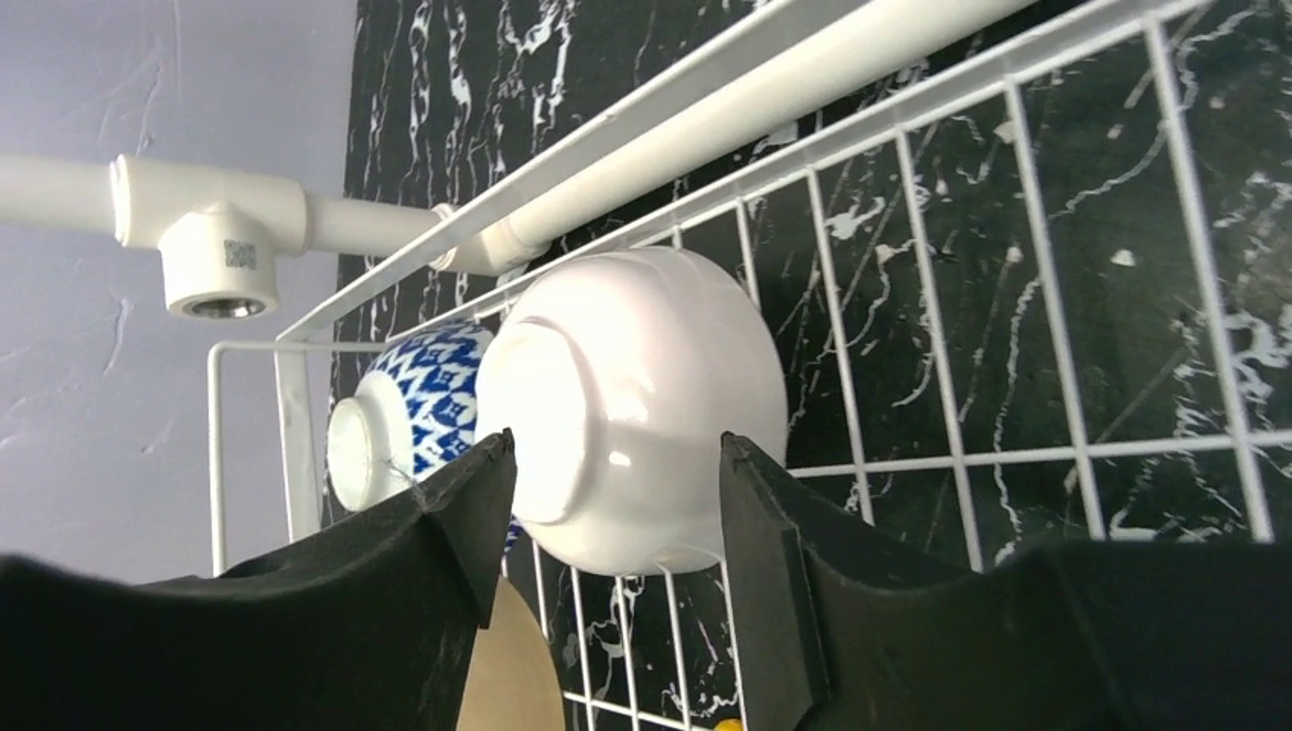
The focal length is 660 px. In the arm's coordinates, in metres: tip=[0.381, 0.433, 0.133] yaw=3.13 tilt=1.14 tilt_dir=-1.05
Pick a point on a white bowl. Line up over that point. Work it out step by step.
White bowl: at (630, 366)
Spot straight below the gripper: (773, 435)
Error right in the image ≈ -0.017 m
Error up in the image ≈ 0.020 m
Image right, in the arm's axes = (cos(yaw), sin(yaw)) = (cos(3.13), sin(3.13)) = (-1.000, 0.012)
Image up, in the arm's axes = (-sin(yaw), cos(yaw)) = (-0.012, -1.000)
Move = error right · image right + error up · image up = -0.017 · (-1.000, 0.012) + 0.020 · (-0.012, -1.000) = (0.017, -0.020) m
New position = tip + move = (0.381, 0.433) + (0.017, -0.020) = (0.398, 0.413) m
Distance to move = √(0.017² + (-0.020)²) = 0.026 m
Lined up before moving (within 0.02 m)? 0.026 ≥ 0.02, so no
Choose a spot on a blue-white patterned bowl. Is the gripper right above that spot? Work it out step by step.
Blue-white patterned bowl: at (401, 427)
Spot straight below the gripper: (773, 435)
Error right in the image ≈ -0.150 m
Error up in the image ≈ -0.001 m
Image right, in the arm's axes = (cos(yaw), sin(yaw)) = (cos(3.13), sin(3.13)) = (-1.000, 0.012)
Image up, in the arm's axes = (-sin(yaw), cos(yaw)) = (-0.012, -1.000)
Move = error right · image right + error up · image up = -0.150 · (-1.000, 0.012) + (-0.001) · (-0.012, -1.000) = (0.150, -0.001) m
New position = tip + move = (0.381, 0.433) + (0.150, -0.001) = (0.531, 0.432) m
Distance to move = √(0.150² + (-0.001)²) = 0.150 m
Lined up (within 0.02 m)? 0.150 ≥ 0.02, so no
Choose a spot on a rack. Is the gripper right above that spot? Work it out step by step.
Rack: at (1074, 29)
Spot straight below the gripper: (773, 435)
Error right in the image ≈ 0.076 m
Error up in the image ≈ 0.091 m
Image right, in the arm's axes = (cos(yaw), sin(yaw)) = (cos(3.13), sin(3.13)) = (-1.000, 0.012)
Image up, in the arm's axes = (-sin(yaw), cos(yaw)) = (-0.012, -1.000)
Move = error right · image right + error up · image up = 0.076 · (-1.000, 0.012) + 0.091 · (-0.012, -1.000) = (-0.077, -0.090) m
New position = tip + move = (0.381, 0.433) + (-0.077, -0.090) = (0.304, 0.343) m
Distance to move = √((-0.077)² + (-0.090)²) = 0.118 m
Lined up (within 0.02 m)? 0.118 ≥ 0.02, so no
